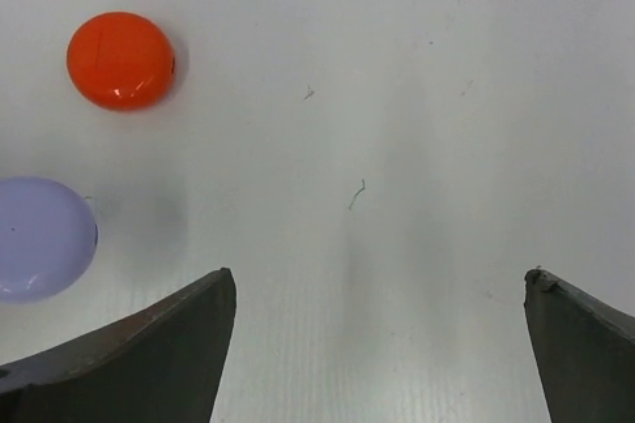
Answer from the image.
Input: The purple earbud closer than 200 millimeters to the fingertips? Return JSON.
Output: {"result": true}
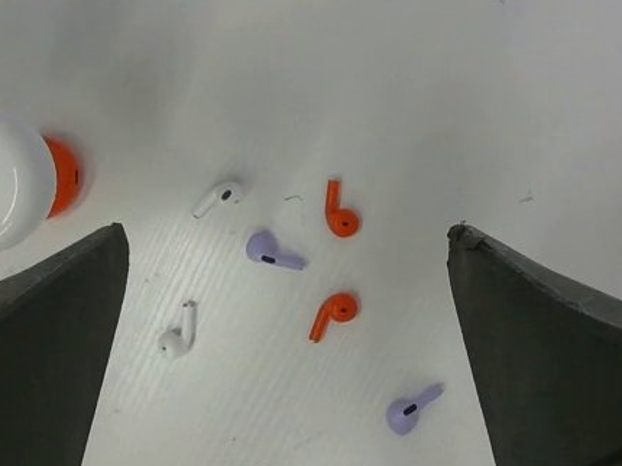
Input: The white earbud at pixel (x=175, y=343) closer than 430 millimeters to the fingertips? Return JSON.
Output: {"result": true}
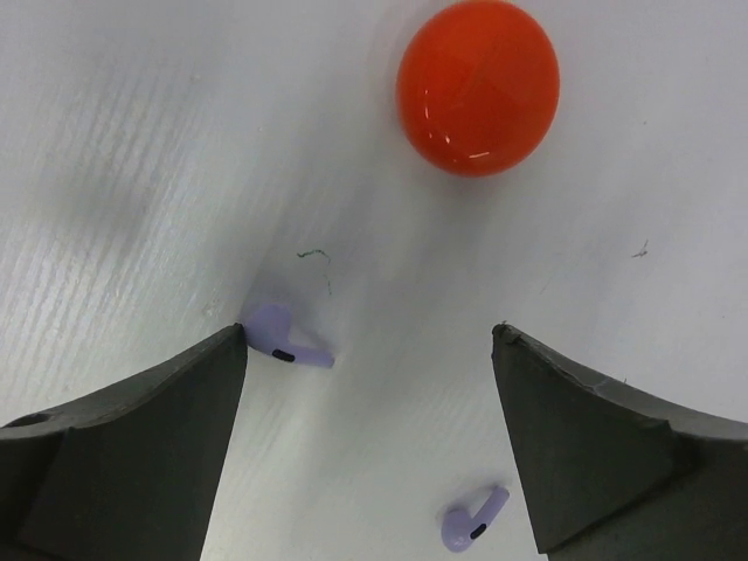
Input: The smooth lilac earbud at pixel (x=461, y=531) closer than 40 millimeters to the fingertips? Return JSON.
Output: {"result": false}
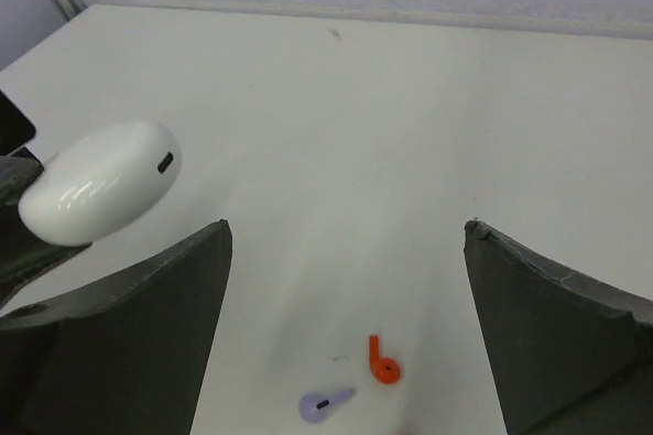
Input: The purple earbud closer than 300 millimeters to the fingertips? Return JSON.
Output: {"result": true}
